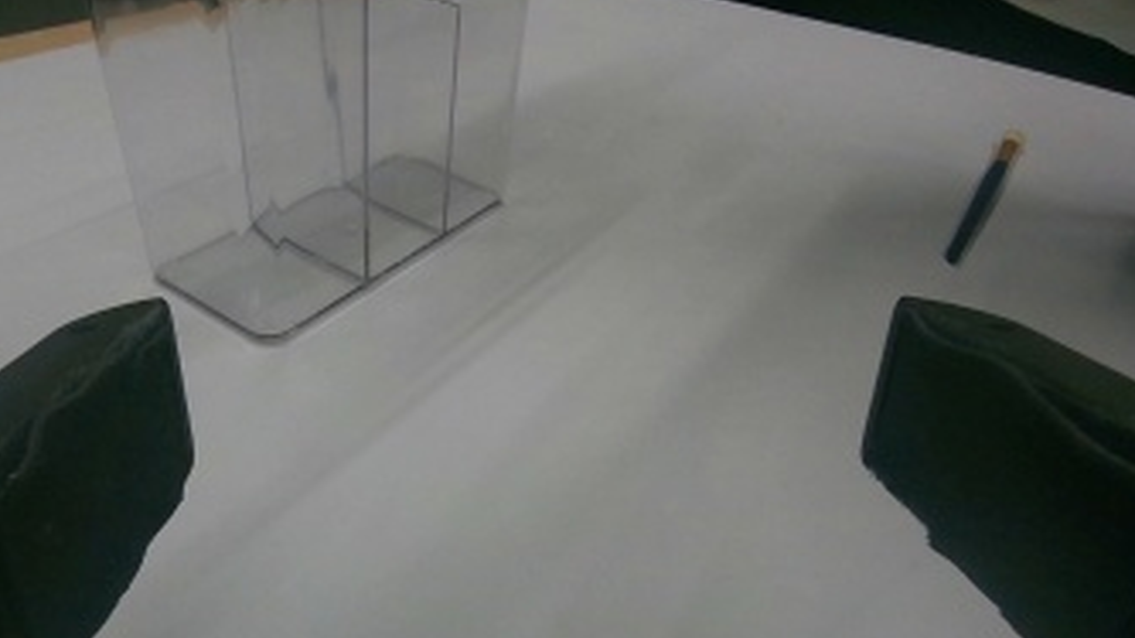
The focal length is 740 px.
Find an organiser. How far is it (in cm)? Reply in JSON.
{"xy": [315, 145], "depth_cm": 19.7}
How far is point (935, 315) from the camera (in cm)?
7.6
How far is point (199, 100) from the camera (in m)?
0.185
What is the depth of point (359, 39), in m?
0.192
